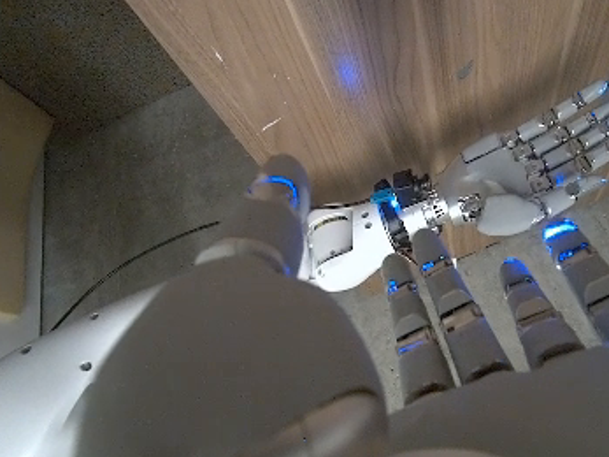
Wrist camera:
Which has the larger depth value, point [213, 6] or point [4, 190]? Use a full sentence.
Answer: Checking point [213, 6] against point [4, 190], the farther from the camera turns out to be point [4, 190].
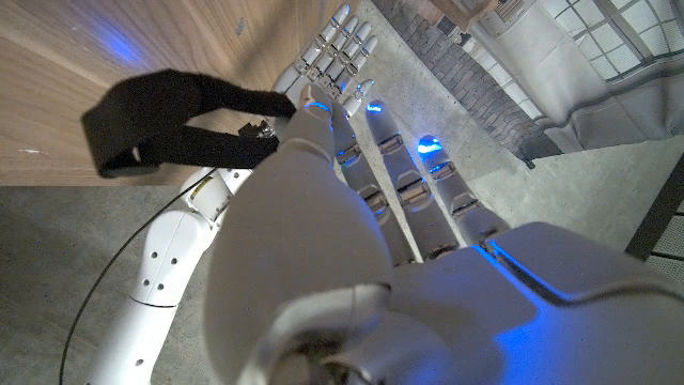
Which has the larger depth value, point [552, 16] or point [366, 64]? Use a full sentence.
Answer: Checking point [552, 16] against point [366, 64], the farther from the camera turns out to be point [366, 64].
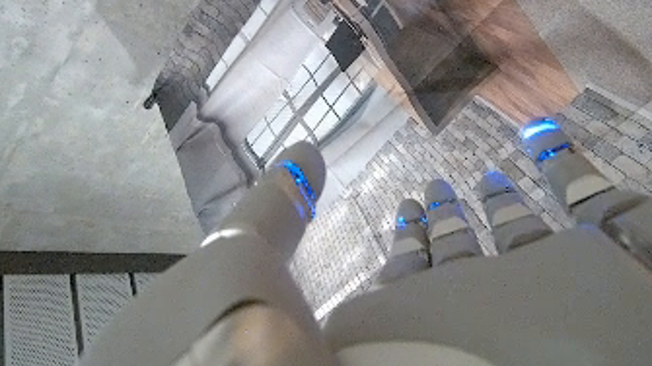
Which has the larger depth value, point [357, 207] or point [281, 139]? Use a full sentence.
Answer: Checking point [357, 207] against point [281, 139], the farther from the camera turns out to be point [281, 139].
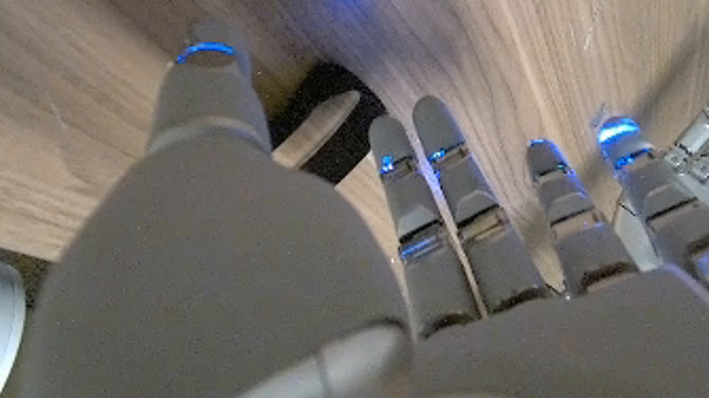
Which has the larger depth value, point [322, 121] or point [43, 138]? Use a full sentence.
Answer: Checking point [322, 121] against point [43, 138], the farther from the camera turns out to be point [322, 121].
